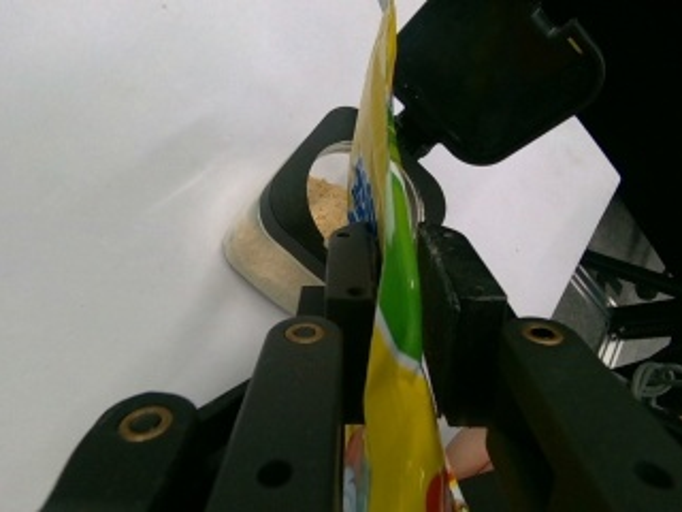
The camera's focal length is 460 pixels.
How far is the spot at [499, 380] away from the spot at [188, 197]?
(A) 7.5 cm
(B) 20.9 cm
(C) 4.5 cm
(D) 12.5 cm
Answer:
B
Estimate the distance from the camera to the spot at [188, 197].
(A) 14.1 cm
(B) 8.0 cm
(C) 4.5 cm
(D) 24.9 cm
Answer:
D
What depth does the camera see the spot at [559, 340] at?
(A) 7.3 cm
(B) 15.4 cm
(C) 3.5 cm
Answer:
A
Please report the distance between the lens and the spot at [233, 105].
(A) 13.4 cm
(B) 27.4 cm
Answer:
B
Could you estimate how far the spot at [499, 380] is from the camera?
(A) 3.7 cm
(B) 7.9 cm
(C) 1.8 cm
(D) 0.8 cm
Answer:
B
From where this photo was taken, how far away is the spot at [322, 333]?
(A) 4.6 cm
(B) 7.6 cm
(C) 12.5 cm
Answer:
B
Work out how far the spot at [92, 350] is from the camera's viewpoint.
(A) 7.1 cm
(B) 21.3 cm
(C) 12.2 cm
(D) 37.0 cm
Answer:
B
